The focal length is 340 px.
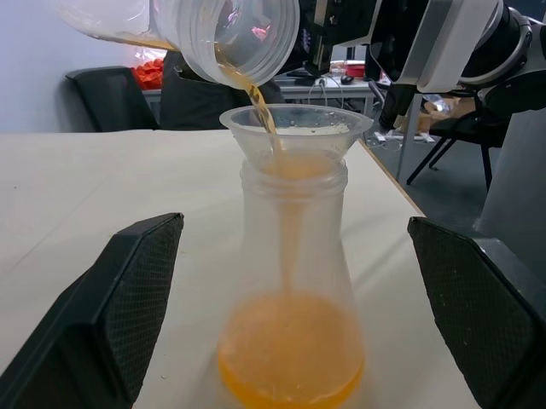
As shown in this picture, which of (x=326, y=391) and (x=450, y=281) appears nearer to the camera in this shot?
(x=450, y=281)

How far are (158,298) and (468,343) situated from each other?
6.9cm

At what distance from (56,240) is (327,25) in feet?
0.987

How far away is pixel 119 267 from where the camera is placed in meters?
0.064

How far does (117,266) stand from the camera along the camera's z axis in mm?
64

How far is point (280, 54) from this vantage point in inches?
5.42

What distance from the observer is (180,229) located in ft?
0.331

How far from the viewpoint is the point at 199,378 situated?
0.578 ft

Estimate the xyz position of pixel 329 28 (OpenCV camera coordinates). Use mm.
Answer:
(25, -77, 145)

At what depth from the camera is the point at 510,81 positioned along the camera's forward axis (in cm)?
24.6

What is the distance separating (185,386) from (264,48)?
16.7cm

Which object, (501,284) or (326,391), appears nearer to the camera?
(501,284)

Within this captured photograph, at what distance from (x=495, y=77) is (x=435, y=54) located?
156 millimetres

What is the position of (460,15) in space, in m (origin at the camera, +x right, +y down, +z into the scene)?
(0.069, -0.070, 0.122)

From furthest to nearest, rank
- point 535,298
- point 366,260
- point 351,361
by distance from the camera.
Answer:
point 366,260 → point 351,361 → point 535,298

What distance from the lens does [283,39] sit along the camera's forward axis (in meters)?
0.135

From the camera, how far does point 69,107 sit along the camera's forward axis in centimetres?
87.7

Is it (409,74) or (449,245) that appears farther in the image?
(409,74)

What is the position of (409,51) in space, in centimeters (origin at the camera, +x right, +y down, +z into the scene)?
(5.8, -6.6, 14.1)

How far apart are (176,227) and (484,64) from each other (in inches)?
9.87

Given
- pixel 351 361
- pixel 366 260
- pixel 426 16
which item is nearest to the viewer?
pixel 426 16

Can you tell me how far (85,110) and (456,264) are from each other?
3.454ft

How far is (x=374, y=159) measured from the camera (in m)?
0.494
